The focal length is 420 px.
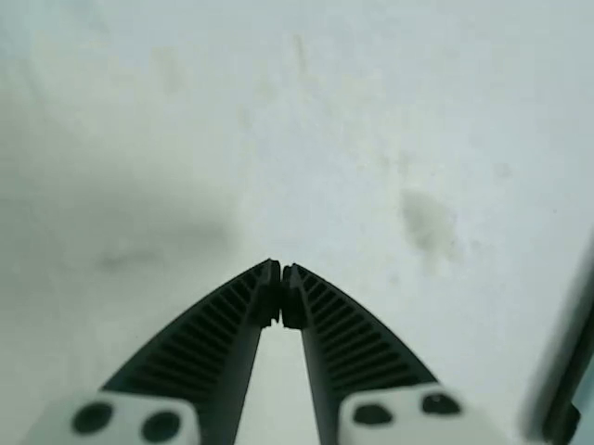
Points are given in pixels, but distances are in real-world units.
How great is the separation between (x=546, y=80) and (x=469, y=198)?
0.06m

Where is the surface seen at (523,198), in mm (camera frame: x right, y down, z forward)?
(91, -10, 174)

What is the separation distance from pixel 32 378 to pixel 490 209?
18.1 cm

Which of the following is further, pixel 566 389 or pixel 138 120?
pixel 566 389

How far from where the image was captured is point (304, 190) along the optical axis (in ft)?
0.50

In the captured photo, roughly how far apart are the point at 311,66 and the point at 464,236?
0.300ft

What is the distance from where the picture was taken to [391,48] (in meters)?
0.15

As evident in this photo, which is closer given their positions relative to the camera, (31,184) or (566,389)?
(31,184)

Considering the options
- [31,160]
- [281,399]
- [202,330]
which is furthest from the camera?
[281,399]

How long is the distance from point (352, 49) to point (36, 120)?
0.10 m

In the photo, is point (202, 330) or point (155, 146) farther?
point (155, 146)

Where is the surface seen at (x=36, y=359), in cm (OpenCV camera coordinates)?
(-9.0, 4.6, 14.1)

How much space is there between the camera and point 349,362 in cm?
9.2

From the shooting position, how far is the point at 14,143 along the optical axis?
129 mm

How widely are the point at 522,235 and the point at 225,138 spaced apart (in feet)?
0.42

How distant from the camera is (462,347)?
0.18 meters

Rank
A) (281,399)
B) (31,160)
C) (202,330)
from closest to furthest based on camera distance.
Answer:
(202,330) → (31,160) → (281,399)

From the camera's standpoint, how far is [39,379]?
0.14 m

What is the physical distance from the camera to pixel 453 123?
160 mm

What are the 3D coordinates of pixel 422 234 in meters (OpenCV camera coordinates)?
(0.047, 0.004, 0.167)

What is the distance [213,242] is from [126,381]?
0.07m

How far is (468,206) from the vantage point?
0.17 m

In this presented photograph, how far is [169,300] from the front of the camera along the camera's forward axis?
5.84 inches
